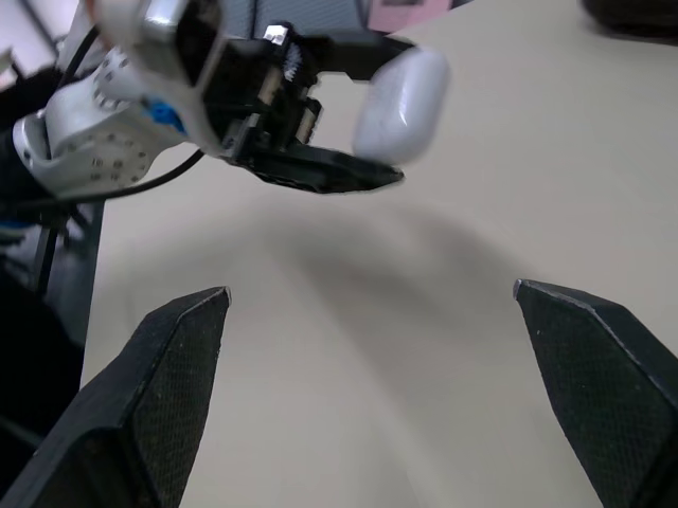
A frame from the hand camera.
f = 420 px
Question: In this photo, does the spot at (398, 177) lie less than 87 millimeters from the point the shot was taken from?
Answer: No

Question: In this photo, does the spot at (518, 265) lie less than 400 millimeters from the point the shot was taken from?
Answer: Yes

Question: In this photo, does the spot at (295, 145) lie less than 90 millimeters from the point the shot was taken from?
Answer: No

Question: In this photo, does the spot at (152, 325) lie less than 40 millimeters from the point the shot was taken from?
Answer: No

